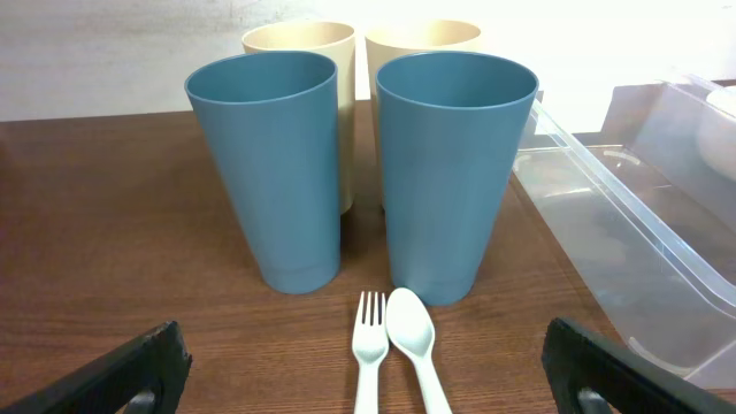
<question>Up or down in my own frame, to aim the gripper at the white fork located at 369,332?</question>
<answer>down</answer>
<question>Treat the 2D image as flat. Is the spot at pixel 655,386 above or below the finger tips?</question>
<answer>below</answer>
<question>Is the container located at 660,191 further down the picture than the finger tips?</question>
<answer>no</answer>
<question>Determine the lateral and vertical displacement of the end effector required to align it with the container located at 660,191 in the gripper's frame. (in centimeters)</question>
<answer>right by 30.8 cm, down by 8.4 cm</answer>
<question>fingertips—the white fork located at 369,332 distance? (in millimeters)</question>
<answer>181 mm</answer>
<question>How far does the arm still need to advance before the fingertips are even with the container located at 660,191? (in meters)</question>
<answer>0.289 m</answer>
